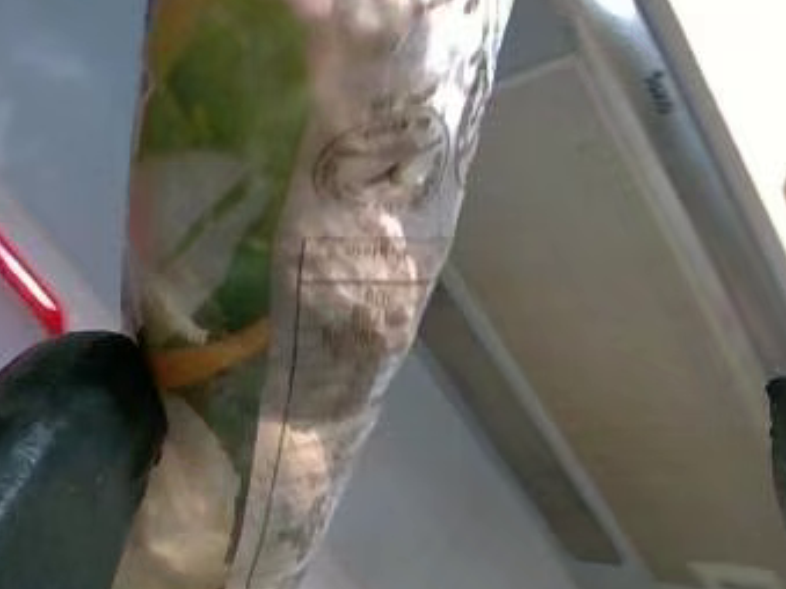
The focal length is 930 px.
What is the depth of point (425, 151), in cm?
7.9
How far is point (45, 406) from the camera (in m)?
0.074
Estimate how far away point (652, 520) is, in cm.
77.8
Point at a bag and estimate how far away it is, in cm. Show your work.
Position in the image: (309, 267)
Edges: (127, 258), (416, 333)
Size in the image = sqrt((416 - 127)^2 + (333 - 258)^2) = 299 px
Actual size ≈ 2.8 cm
Depth = focal length * actual size / size in the image = 930 * 2.8 / 299 = 8.7 cm
